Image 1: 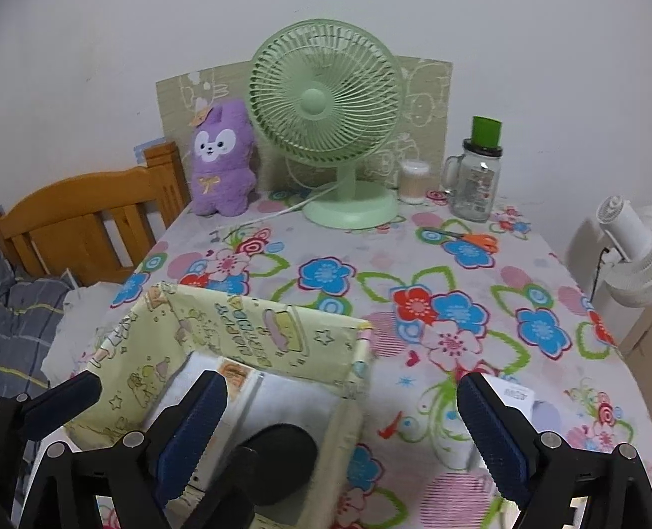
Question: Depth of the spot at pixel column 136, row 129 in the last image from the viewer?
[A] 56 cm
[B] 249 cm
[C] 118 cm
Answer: A

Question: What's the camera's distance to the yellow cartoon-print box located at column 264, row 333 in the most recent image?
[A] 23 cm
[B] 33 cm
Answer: A

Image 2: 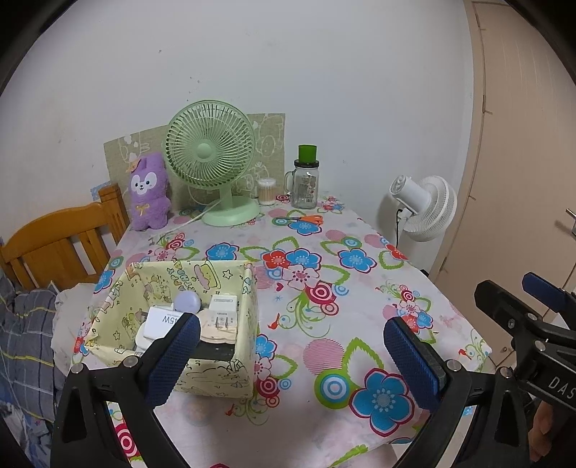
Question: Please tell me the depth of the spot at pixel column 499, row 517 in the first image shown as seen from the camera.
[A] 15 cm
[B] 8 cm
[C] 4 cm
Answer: A

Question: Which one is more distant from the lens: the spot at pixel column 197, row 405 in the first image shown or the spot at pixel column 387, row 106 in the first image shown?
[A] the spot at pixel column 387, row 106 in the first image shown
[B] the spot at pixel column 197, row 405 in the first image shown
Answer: A

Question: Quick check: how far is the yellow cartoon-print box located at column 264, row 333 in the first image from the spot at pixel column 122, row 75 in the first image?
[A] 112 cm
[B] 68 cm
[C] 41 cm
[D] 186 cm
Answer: B

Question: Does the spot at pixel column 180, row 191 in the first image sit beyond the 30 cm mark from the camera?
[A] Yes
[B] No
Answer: A

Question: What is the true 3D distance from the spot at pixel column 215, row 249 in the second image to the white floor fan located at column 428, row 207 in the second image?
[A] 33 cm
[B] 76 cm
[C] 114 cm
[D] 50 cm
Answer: B

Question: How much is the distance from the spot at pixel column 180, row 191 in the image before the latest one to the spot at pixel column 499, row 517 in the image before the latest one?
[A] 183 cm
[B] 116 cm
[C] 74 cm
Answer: C

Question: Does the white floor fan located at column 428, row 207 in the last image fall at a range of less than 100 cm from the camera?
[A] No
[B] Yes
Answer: B

